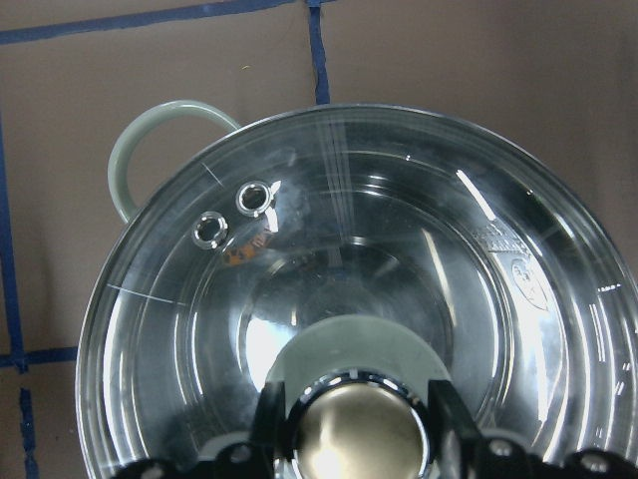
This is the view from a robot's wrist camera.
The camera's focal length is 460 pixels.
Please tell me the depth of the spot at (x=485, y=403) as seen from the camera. approximately 10.4 inches
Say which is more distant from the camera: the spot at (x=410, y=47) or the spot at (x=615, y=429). the spot at (x=410, y=47)
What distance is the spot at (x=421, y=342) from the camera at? approximately 6.4 inches
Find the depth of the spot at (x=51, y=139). approximately 13.3 inches
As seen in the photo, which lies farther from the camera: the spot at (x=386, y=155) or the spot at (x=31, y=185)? the spot at (x=31, y=185)
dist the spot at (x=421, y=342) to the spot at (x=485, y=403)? approximately 5.2 inches
